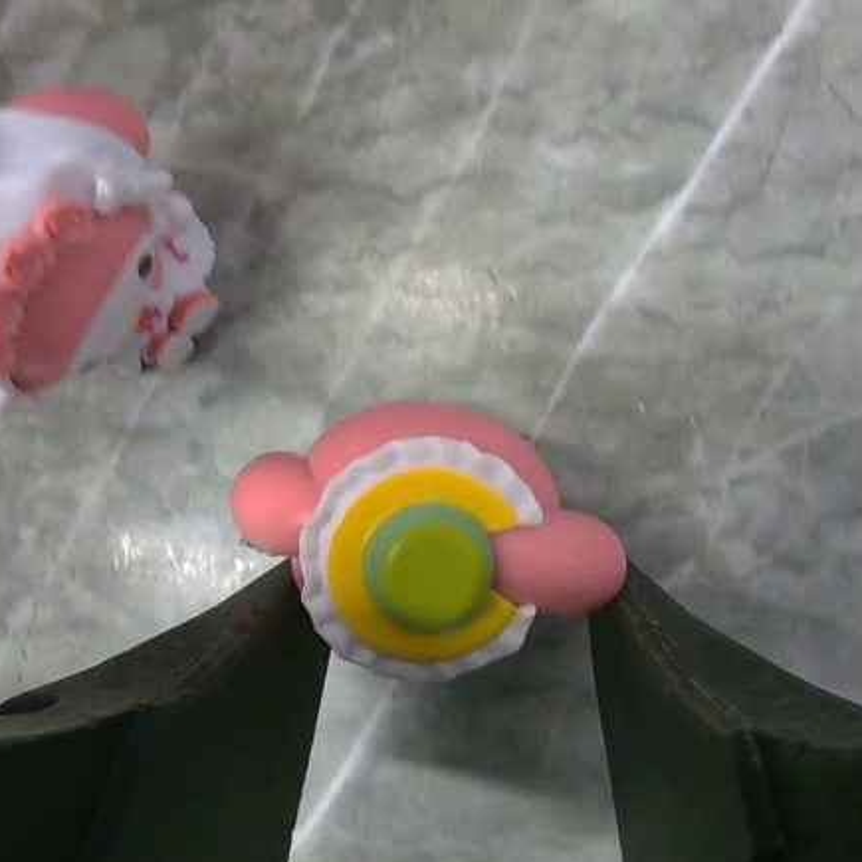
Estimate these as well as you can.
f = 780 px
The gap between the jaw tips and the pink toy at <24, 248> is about 9 cm.
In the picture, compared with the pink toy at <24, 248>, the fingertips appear lower.
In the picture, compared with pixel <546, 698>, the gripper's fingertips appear higher.
